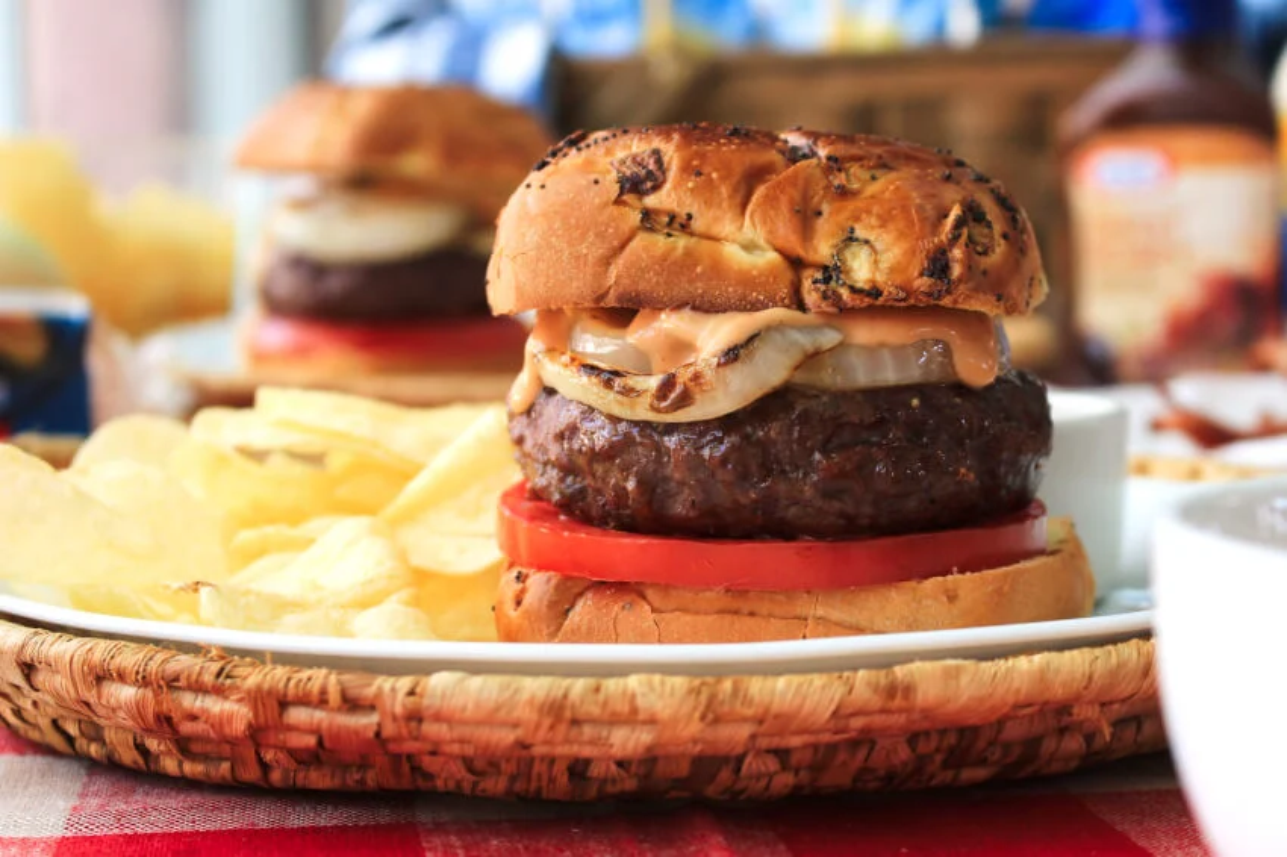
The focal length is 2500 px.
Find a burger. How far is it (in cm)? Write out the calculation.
Position in the image: (769, 392)
Opposite edges: (488, 283), (1074, 533)
Size in the image = √((1074 - 488)² + (533 - 283)²) = 637 px
Real size ≈ 11.6 cm
Distance from the camera = focal length × real size / size in the image = 2500 × 11.6 / 637 = 45.5 cm
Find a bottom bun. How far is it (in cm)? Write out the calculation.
Position in the image: (792, 607)
Opposite edges: (497, 617), (1092, 589)
Size in the image = √((1092 - 497)² + (617 - 589)²) = 596 px
Real size ≈ 10.9 cm
Distance from the camera = focal length × real size / size in the image = 2500 × 10.9 / 596 = 45.7 cm
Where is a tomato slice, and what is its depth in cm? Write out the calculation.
Position in the image: (759, 556)
Opposite edges: (500, 542), (1040, 551)
Size in the image = √((1040 - 500)² + (551 - 542)²) = 540 px
Real size ≈ 9.8 cm
Distance from the camera = focal length × real size / size in the image = 2500 × 9.8 / 540 = 45.4 cm
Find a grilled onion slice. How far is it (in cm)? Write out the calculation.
Position in the image: (689, 379)
Opposite edges: (547, 385), (844, 336)
Size in the image = √((844 - 547)² + (385 - 336)²) = 301 px
Real size ≈ 5.4 cm
Distance from the camera = focal length × real size / size in the image = 2500 × 5.4 / 301 = 44.9 cm
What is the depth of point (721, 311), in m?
0.448
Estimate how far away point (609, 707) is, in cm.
38.0
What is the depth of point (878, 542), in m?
0.450
